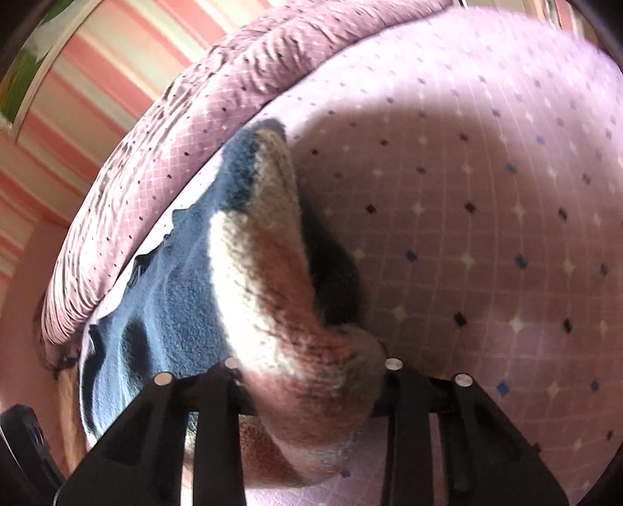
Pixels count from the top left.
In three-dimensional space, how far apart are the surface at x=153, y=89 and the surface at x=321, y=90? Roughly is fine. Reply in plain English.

Best guess: 119 cm.

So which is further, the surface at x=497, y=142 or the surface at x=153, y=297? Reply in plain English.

It would be the surface at x=153, y=297.

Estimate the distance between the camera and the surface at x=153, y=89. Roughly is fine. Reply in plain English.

It's 83 cm away.

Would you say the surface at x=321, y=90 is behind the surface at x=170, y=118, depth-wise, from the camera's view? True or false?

False.

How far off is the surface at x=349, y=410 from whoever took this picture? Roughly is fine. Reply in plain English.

The camera is 7 cm from the surface at x=349, y=410.

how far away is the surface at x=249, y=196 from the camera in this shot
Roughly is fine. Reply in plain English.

It's 9 cm away.

